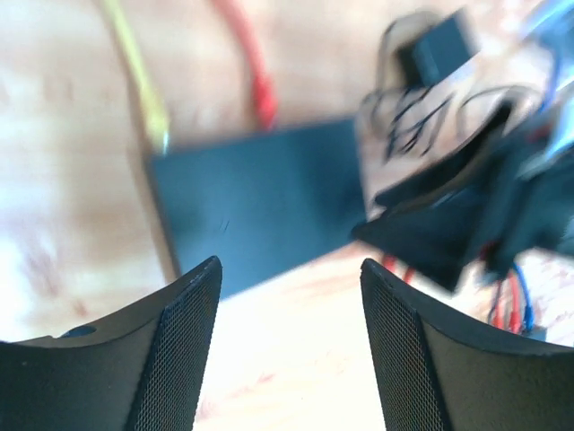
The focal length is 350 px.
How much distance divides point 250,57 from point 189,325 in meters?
0.204

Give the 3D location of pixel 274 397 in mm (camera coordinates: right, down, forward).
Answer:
(-15, 147, 286)

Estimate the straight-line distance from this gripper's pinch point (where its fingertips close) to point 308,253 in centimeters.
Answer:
11.0

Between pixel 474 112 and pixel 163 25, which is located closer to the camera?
pixel 163 25

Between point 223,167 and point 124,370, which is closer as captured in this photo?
point 124,370

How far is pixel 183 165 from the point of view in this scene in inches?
7.96

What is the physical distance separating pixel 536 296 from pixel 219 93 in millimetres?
568

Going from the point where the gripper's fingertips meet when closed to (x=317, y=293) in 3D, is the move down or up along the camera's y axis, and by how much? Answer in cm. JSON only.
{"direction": "down", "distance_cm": 4.4}

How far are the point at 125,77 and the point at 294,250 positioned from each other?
6.02 inches

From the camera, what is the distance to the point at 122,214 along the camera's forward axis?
210 mm

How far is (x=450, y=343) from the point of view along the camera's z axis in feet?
0.218

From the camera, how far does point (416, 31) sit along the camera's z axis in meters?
0.332

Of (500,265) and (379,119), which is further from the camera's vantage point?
(379,119)

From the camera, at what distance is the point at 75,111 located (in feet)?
0.630

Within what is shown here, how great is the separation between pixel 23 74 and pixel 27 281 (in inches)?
4.27

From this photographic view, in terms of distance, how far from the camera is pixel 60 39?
0.606 feet

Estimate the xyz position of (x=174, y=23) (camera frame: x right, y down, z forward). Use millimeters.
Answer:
(-74, -120, 215)

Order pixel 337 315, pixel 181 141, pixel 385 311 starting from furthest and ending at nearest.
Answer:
pixel 337 315 > pixel 181 141 > pixel 385 311

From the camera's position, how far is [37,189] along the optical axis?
18.6cm

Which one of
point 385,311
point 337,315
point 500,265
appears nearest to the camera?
point 385,311

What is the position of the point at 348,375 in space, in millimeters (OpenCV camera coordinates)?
(52, 149, 330)

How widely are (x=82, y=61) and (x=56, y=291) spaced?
0.129 m

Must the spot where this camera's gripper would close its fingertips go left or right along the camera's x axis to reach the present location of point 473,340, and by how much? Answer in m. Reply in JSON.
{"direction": "right", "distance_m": 0.037}

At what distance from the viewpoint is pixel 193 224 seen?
0.685 feet

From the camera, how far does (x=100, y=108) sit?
19.8 centimetres

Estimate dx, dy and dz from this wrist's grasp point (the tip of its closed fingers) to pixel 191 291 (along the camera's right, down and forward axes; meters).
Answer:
(-0.029, 0.001, -0.046)

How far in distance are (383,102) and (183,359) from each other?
0.946 feet
